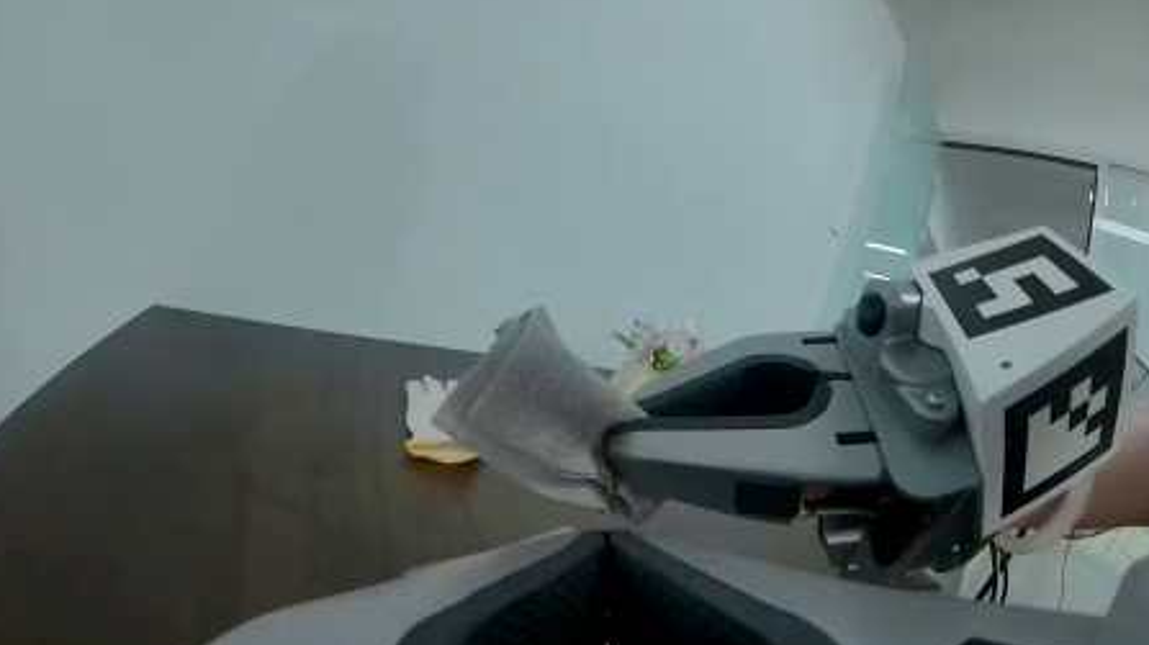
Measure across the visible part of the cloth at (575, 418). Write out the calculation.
True size ≈ 5.2 cm
Edges: (519, 481), (608, 382)
Size in pixels = √((608 - 519)² + (481 - 382)²) = 133 px
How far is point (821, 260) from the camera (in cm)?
140.4
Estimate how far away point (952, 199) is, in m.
2.269
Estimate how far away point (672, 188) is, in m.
0.907
